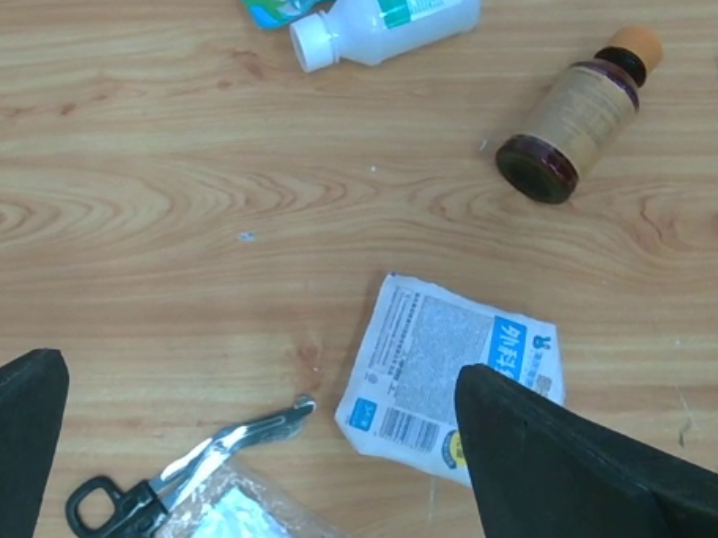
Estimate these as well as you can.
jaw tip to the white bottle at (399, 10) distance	0.28 metres.
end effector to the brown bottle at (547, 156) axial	0.19 metres.
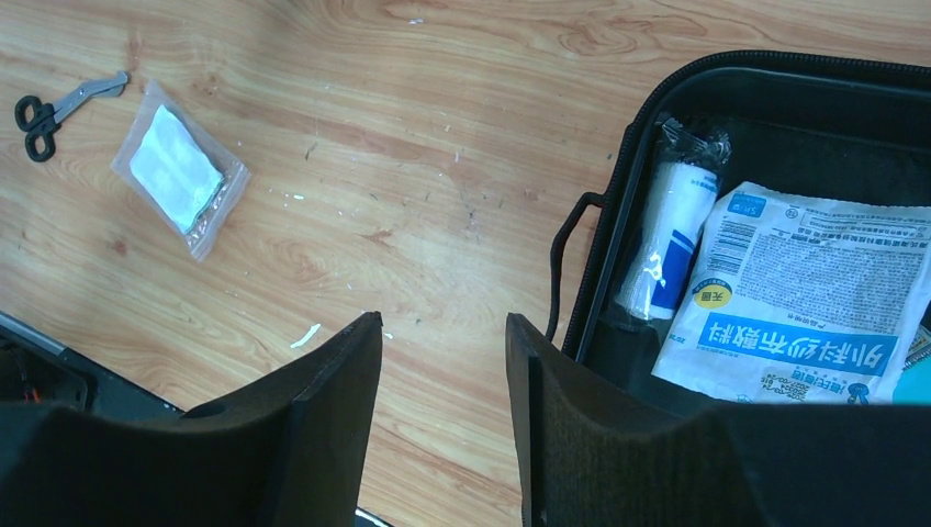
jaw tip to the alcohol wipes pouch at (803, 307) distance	0.17 metres.
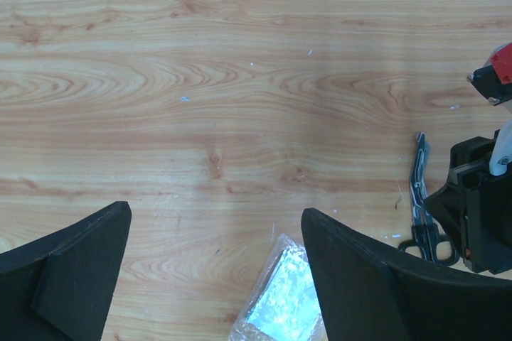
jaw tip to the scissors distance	0.29 metres.
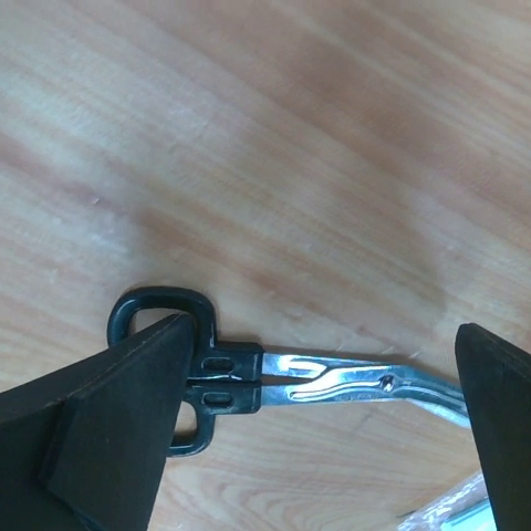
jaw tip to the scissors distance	0.04 metres.
